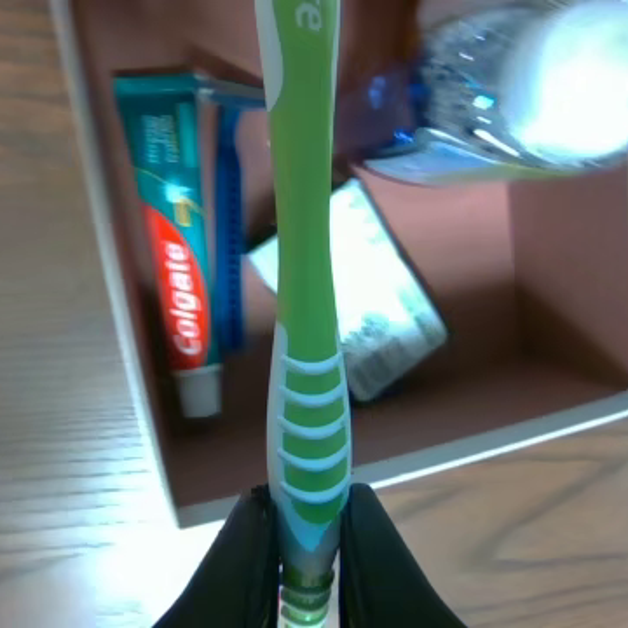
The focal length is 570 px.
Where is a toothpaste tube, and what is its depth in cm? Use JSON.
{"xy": [157, 105], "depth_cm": 23.5}
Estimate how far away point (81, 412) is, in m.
0.255
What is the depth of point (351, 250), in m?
0.243
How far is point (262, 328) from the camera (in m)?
0.264
